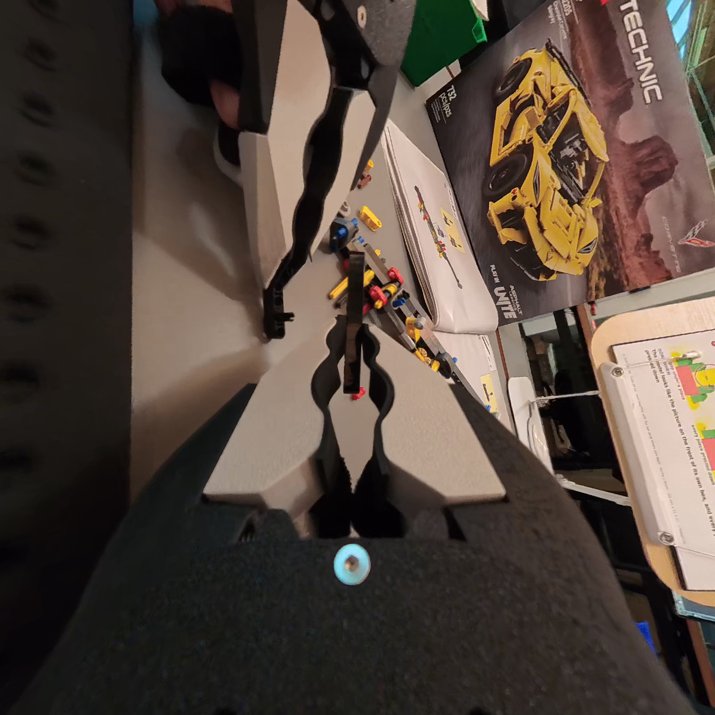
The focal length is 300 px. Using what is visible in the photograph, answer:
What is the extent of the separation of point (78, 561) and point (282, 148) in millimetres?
149

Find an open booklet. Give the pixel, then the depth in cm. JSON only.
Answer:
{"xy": [437, 240], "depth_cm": 37.9}

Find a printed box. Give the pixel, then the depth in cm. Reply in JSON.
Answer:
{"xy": [572, 155], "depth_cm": 39.9}

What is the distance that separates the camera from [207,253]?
0.149m

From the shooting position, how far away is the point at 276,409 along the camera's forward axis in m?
0.086

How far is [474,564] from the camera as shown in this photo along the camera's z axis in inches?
1.94

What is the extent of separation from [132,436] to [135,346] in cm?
3.4

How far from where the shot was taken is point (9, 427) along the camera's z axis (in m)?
0.076

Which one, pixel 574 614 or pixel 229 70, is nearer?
pixel 574 614

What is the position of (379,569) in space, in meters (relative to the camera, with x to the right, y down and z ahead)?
(0.004, 0.035, 0.049)

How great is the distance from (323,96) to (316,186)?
35 mm

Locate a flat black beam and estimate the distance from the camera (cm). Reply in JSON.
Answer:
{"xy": [354, 321], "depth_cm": 14.3}

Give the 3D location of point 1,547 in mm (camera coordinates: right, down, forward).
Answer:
(-84, 45, 71)

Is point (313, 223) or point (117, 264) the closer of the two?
point (117, 264)

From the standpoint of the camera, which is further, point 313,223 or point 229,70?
point 313,223

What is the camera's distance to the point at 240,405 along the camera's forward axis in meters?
0.087

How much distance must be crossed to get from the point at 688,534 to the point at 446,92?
66.3 centimetres

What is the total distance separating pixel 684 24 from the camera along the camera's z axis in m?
3.208

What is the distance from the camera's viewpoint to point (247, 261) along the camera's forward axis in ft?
0.541

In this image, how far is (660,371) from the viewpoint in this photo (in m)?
0.374
